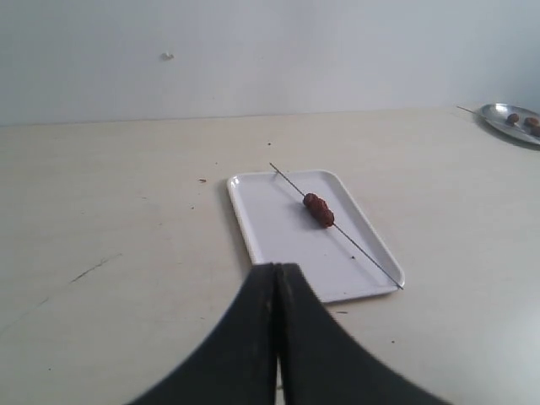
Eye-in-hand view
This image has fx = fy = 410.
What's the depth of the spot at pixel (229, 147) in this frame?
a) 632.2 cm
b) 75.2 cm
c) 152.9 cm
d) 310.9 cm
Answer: b
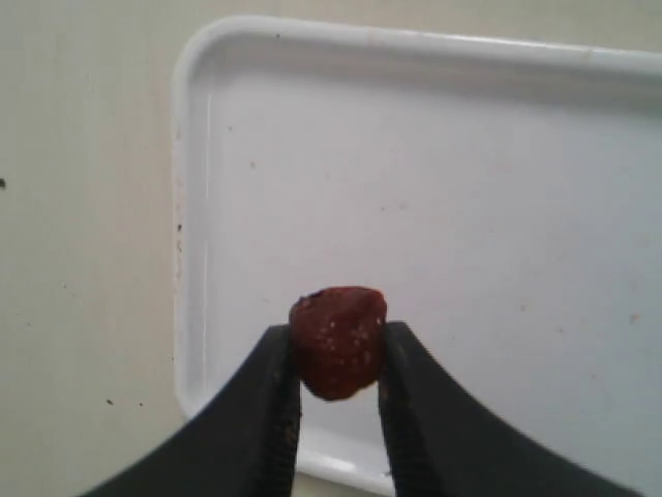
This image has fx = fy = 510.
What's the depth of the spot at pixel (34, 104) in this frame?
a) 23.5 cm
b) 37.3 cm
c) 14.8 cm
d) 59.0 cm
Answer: a
